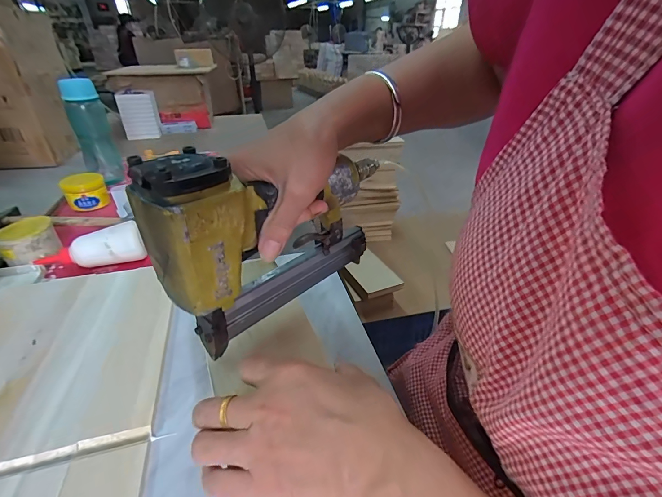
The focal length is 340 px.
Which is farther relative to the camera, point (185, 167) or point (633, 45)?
point (185, 167)

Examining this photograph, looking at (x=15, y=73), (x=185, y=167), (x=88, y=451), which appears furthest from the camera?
(x=15, y=73)

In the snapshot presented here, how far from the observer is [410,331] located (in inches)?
36.57

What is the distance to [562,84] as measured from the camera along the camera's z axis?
164 mm

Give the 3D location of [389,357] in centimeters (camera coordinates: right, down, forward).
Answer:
(16.0, 29.8, 91.9)

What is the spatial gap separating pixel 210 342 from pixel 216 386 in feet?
0.137

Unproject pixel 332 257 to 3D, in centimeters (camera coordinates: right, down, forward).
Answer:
(0.2, 1.0, 36.9)

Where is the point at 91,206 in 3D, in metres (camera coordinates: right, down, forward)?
(-0.519, -0.092, 0.731)

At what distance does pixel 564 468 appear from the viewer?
140 millimetres

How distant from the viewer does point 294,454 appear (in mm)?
198

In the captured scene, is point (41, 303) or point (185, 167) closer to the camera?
point (185, 167)

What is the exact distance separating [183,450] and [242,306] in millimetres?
135

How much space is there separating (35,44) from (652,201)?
4.273ft

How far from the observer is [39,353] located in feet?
1.215

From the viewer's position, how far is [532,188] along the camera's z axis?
0.553 feet

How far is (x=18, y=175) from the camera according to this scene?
894 millimetres

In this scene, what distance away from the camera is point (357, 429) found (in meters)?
0.193

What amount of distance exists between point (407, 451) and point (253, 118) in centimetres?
158.2

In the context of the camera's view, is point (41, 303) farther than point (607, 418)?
Yes

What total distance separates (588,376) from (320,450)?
0.466 ft

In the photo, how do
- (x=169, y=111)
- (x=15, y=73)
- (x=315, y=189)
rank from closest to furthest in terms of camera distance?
(x=315, y=189), (x=15, y=73), (x=169, y=111)

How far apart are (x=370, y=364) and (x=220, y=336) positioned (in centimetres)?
17.8

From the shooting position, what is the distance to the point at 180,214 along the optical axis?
0.191 metres
